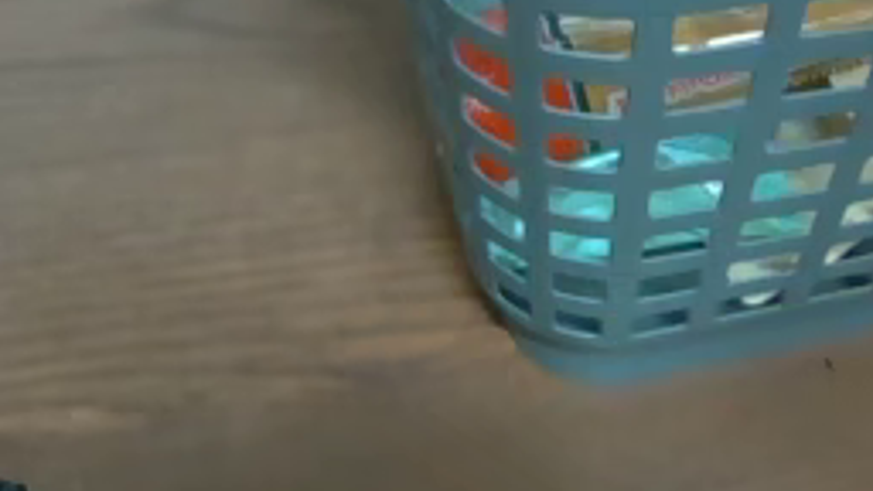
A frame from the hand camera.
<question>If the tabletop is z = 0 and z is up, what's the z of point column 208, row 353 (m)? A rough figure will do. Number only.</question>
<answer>0.00</answer>
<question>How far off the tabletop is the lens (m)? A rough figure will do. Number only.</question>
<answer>0.36</answer>
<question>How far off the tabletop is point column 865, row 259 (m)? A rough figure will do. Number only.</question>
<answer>0.06</answer>
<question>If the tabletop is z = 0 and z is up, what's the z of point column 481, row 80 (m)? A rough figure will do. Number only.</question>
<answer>0.16</answer>
